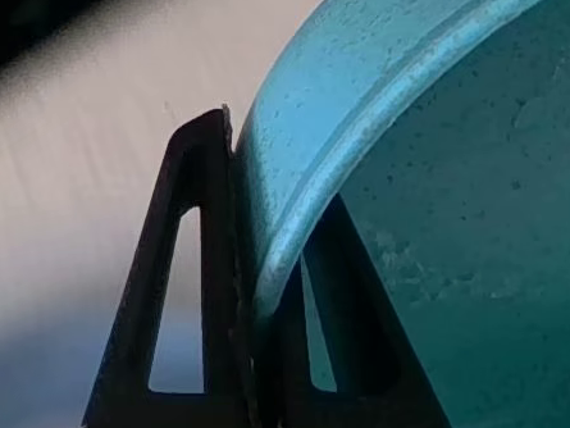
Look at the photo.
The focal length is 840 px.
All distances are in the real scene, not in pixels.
A straight line from the spot at pixel 510,344 to the spot at pixel 73,46 would be 177 millimetres long.
The segment joining the spot at pixel 97,60 and the spot at pixel 395,246 has a length of 161 millimetres.
Depth-wise, the spot at pixel 32,232 exceeds the spot at pixel 510,344 by 111 millimetres.
The spot at pixel 32,232 and the spot at pixel 484,92 sit about 182 millimetres from each other.
The camera's distance to the spot at pixel 73,46 comes out to 276 millimetres.
Measured from the camera, the spot at pixel 484,92 is 145 millimetres away.
The distance from the camera to the spot at pixel 395,246 is 155 millimetres.
Seen from the camera, the spot at pixel 520,262 lies at a depth of 163 millimetres.
